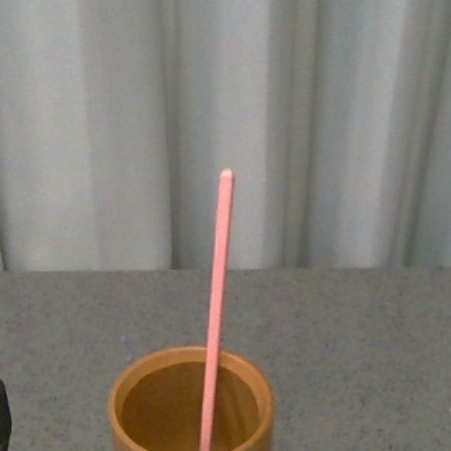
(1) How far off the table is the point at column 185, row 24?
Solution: About 231 mm
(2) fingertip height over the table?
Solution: About 282 mm
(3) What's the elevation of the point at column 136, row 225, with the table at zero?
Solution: About 51 mm
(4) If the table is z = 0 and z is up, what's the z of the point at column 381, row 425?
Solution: About 0 mm
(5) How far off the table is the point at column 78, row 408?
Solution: About 0 mm
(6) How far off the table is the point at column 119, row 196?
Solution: About 84 mm
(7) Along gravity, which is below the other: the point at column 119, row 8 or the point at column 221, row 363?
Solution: The point at column 221, row 363
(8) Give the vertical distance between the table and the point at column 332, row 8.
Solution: About 242 mm
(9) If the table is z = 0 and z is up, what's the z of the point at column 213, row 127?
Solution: About 141 mm
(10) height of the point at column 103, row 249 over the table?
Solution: About 27 mm
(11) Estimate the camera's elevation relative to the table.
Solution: About 352 mm
